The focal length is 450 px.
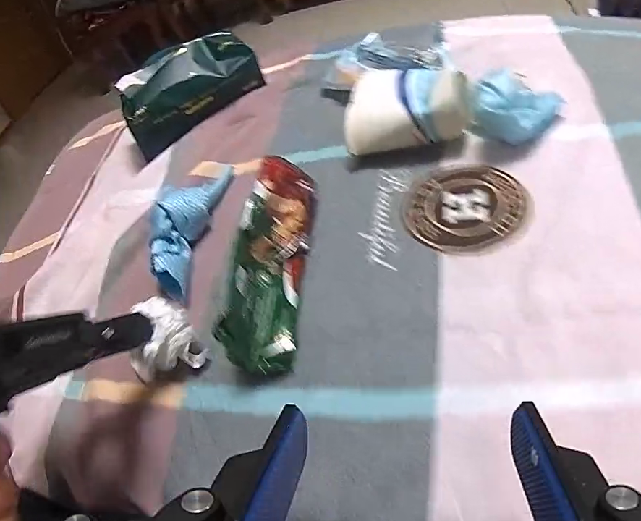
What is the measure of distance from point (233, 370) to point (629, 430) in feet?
0.705

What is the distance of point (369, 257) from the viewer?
27.3 cm

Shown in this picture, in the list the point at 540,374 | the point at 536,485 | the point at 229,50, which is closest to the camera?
the point at 536,485

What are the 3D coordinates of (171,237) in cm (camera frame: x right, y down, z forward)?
(-11.5, -1.9, 32.8)

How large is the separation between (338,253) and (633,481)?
0.697 ft

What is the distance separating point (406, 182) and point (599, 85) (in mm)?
205

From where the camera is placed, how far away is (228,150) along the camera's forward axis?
16.02 inches

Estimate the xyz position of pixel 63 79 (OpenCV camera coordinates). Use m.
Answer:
(-2.518, -1.717, 3.470)

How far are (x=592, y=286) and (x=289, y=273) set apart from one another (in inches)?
6.97

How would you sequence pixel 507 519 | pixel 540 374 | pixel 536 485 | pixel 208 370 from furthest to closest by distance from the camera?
pixel 208 370, pixel 540 374, pixel 507 519, pixel 536 485

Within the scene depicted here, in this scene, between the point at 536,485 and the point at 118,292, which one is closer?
the point at 536,485

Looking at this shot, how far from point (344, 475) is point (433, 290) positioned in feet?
0.366

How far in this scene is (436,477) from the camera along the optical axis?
7.03 inches

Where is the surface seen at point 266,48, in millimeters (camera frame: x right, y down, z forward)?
(-285, -972, 1886)

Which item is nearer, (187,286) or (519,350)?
(519,350)

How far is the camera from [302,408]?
22.4cm

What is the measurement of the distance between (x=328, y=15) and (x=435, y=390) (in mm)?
2134

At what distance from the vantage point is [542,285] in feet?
0.721

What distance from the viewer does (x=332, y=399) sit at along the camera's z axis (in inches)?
8.72

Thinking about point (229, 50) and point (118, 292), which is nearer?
point (118, 292)

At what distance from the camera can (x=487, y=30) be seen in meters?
0.426

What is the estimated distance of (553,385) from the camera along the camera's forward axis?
185 millimetres

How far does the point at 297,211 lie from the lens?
29.5 cm
